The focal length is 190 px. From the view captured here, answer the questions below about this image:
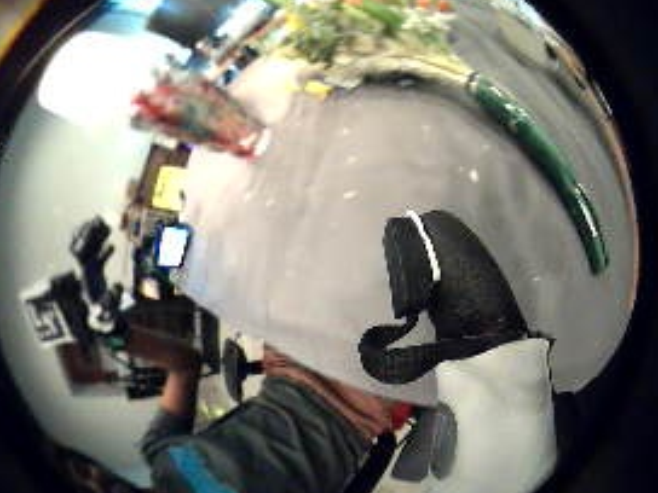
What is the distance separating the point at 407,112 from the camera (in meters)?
0.166

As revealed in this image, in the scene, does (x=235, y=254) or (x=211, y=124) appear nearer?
(x=211, y=124)

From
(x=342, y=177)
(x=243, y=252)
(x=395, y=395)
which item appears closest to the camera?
(x=395, y=395)

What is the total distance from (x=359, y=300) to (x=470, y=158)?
163 millimetres

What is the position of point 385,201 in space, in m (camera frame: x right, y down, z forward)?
(0.053, -0.042, 0.169)

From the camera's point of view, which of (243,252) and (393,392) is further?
(243,252)

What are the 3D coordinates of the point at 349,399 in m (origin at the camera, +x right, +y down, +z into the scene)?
(0.048, 0.309, 0.307)

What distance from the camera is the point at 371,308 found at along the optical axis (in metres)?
0.161

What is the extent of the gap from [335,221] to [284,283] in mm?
98

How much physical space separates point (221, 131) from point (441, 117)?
0.922 ft

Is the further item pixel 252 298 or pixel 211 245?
pixel 211 245

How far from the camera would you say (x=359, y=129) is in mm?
196

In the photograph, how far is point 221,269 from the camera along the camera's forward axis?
31.2 centimetres

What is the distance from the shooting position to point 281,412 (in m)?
0.274

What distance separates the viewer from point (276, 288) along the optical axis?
227 mm

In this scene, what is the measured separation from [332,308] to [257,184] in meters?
0.230

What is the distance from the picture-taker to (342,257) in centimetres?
18.5

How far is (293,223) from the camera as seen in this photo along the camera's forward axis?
0.748ft

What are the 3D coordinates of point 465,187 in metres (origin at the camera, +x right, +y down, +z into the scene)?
(0.114, -0.049, 0.132)

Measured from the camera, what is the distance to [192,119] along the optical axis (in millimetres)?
177

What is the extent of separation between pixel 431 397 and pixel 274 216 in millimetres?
271

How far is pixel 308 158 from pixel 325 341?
0.732 ft

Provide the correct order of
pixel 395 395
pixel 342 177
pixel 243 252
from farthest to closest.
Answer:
pixel 243 252 → pixel 342 177 → pixel 395 395
